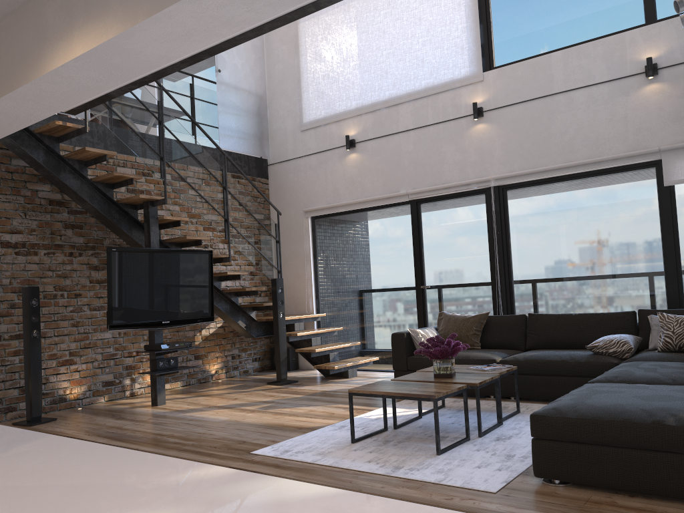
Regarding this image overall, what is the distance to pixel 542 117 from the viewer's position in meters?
6.07

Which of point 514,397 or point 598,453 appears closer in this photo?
point 598,453

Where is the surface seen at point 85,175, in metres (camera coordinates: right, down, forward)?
(-2.42, -0.85, 5.59)

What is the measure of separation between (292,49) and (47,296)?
4.59 metres

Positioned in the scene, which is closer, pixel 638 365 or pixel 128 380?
pixel 638 365

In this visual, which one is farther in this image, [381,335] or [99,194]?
[381,335]

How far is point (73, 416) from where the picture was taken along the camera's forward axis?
17.8 ft

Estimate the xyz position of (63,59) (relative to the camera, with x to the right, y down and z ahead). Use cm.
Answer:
(-142, -105, 301)

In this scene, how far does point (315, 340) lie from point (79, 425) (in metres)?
2.98

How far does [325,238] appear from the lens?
25.7 ft

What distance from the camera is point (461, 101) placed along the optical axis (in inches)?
260

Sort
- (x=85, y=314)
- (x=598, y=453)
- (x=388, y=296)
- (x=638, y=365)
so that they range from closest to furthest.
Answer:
(x=598, y=453)
(x=638, y=365)
(x=85, y=314)
(x=388, y=296)

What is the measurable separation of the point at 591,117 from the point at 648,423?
399 cm

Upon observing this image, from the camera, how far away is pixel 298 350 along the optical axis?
6869 millimetres

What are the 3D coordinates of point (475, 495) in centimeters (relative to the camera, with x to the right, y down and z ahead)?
(63, 108, 277)

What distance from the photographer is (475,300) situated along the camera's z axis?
6586 millimetres

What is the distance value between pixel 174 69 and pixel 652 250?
4.48 m

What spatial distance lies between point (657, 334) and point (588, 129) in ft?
7.03

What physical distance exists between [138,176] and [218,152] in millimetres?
2151

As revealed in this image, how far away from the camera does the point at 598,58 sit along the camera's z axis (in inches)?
226

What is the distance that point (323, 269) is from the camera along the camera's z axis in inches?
310

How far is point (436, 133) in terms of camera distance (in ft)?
22.3

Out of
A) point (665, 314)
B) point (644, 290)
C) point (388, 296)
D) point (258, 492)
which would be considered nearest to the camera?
point (258, 492)
